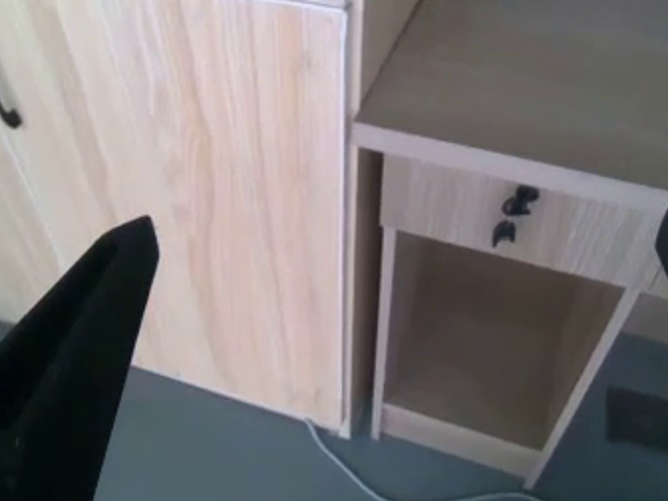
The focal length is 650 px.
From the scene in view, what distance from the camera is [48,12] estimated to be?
63.5 cm

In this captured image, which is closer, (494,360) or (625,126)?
(625,126)

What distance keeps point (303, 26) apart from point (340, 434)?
730 mm

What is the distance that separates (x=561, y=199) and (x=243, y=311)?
1.498 feet

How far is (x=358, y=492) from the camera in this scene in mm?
1043

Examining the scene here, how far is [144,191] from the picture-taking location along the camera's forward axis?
2.550ft

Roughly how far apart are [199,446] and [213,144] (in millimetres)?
611

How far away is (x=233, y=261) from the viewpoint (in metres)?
0.816

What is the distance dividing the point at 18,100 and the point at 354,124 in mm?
395

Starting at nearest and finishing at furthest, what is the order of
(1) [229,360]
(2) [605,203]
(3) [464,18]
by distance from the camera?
1. (2) [605,203]
2. (3) [464,18]
3. (1) [229,360]

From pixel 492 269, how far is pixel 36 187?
756 millimetres

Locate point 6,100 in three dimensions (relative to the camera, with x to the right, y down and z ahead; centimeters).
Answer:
(-36.8, -16.8, 74.4)

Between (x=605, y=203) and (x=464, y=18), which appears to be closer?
(x=605, y=203)

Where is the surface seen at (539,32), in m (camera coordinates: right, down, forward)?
(0.224, -0.236, 0.712)

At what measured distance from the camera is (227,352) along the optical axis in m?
0.984

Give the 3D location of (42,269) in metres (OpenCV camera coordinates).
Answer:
(-0.440, 0.030, 0.995)

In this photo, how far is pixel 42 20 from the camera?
0.643 meters

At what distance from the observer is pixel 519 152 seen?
586mm

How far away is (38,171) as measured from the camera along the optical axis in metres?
0.819

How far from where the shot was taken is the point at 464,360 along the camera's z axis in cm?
107.4

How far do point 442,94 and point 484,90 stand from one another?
4.3 centimetres

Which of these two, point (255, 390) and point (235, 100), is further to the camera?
point (255, 390)

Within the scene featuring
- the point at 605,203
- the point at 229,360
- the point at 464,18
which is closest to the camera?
the point at 605,203
